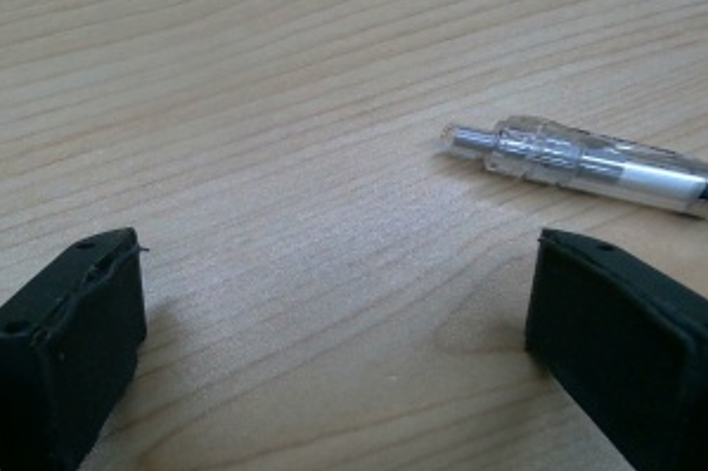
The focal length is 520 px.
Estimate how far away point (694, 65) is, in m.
0.140
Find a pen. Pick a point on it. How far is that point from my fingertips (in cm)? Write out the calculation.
Where the fingertips would meet: pixel (330, 264), depth ≈ 11.4 cm
Pen: pixel (543, 152), depth ≈ 11.6 cm
Ahead = object depth - fingertip depth = 11.6 - 11.4 = 0.2 cm
Right of the fingertips ≈ 4.8 cm
Down from the fingertips ≈ -2.5 cm
Total distance = √(ahead² + right² + down²) = √(0.2² + 4.8² + (-2.5)²) = 5.4 cm
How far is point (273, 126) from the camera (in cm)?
12.9
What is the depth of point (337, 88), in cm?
13.5
